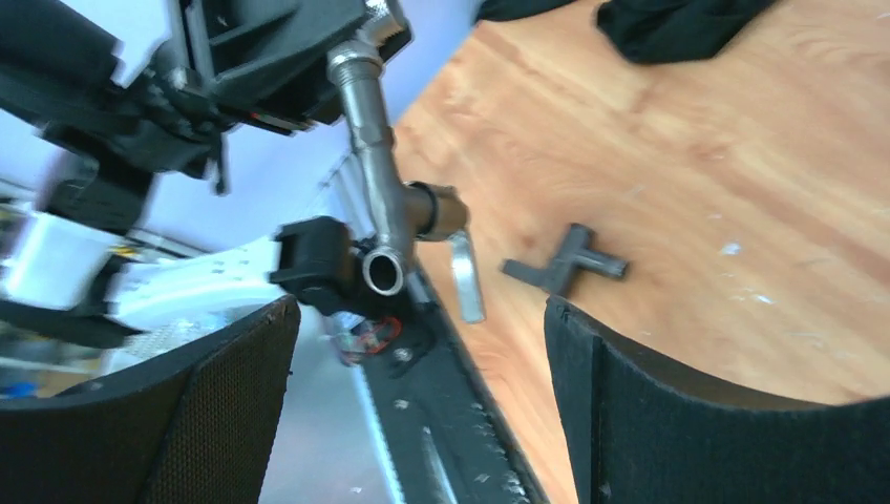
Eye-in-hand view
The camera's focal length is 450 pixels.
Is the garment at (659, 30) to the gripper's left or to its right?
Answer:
right
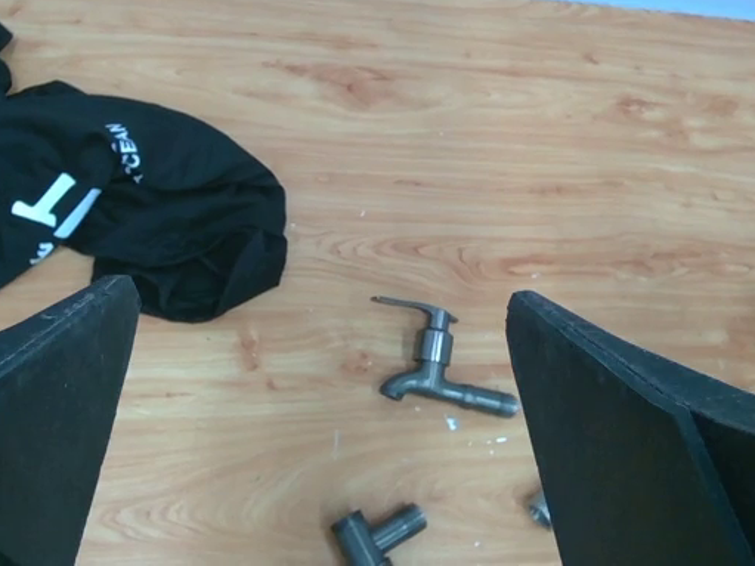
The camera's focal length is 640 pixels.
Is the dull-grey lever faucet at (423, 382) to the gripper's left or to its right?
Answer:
right
